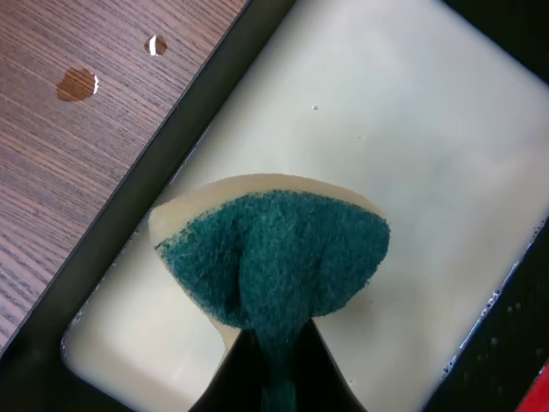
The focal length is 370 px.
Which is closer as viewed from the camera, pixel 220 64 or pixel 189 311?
pixel 220 64

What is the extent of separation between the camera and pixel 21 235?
0.179 metres

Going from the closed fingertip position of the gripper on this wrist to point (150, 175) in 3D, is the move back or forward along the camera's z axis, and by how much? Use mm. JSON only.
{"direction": "forward", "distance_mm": 62}

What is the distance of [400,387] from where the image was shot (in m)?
0.189

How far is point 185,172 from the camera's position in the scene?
181 millimetres

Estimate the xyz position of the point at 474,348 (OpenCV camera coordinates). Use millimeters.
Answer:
(101, 72, 185)

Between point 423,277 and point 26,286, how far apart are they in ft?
0.645

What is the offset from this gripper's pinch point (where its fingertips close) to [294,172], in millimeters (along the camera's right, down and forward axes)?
(9, -51, 89)

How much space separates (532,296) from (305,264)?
150mm

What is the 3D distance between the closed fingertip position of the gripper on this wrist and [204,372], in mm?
106

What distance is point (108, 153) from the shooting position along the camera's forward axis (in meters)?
0.182

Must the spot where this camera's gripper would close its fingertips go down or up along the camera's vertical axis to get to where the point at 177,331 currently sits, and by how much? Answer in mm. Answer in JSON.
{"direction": "down", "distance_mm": 27}

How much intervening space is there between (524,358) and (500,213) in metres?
0.071

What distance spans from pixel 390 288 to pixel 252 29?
0.140m

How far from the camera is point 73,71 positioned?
0.181m

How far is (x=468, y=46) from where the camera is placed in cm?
18.9

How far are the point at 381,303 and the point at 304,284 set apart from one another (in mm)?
119

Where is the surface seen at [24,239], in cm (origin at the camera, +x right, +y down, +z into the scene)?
(-12.0, 1.6, 18.0)

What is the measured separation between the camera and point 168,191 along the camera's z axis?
0.180m

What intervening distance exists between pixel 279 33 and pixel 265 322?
0.150 m

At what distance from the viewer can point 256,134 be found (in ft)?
0.600

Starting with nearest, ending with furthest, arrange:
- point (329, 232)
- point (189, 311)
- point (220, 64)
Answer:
1. point (329, 232)
2. point (220, 64)
3. point (189, 311)

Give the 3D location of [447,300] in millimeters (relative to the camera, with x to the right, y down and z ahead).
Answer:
(90, 49, 190)

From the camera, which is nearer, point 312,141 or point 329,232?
point 329,232

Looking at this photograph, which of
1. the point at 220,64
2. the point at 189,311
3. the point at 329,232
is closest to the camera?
the point at 329,232

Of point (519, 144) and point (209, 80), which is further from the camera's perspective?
point (519, 144)

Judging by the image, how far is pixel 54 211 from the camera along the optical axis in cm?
18.0
